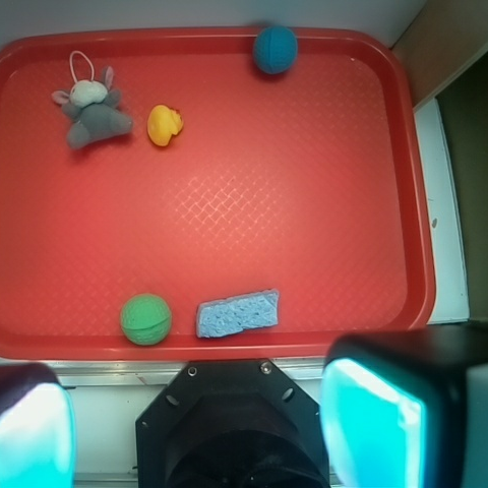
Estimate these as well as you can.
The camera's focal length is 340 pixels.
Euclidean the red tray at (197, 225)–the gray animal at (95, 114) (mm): 127
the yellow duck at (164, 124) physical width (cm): 3.4
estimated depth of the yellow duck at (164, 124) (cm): 28.8
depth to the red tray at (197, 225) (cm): 30.1
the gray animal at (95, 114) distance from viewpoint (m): 0.274
